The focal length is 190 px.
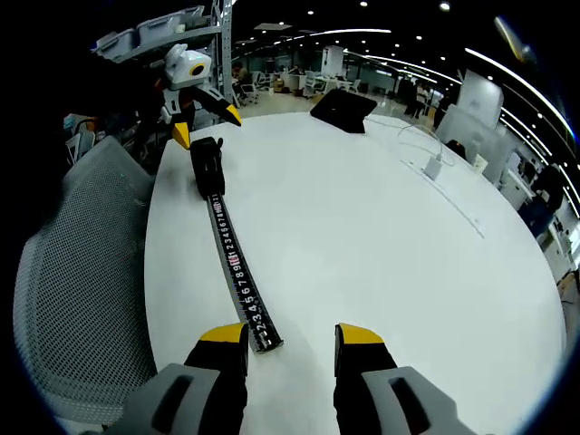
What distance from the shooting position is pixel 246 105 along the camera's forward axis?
2923 millimetres

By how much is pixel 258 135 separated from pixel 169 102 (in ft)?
0.878

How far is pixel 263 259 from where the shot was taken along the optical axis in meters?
0.215

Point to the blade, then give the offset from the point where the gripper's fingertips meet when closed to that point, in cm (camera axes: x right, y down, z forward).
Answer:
(233, 268), offset (-6.7, -2.0, 7.0)

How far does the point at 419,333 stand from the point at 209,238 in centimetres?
27.8

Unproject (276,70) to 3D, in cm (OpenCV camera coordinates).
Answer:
(-37.8, -396.6, 354.5)

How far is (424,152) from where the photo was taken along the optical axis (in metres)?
0.518

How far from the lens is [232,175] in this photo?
325mm

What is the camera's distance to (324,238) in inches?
9.42

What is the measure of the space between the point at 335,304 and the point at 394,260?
0.103m

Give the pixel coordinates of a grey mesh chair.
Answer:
(86, 299)

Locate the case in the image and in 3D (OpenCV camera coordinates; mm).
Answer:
(206, 162), at (-131, -102, 260)

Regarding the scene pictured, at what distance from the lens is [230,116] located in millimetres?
296

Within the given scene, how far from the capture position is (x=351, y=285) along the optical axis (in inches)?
7.76

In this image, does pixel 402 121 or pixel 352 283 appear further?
pixel 402 121

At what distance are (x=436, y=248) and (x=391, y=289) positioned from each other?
0.406 feet

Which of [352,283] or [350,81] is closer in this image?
[352,283]

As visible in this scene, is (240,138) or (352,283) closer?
(352,283)

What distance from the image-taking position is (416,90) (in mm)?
3321

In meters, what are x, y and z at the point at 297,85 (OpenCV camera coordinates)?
(0.122, -3.134, 3.319)
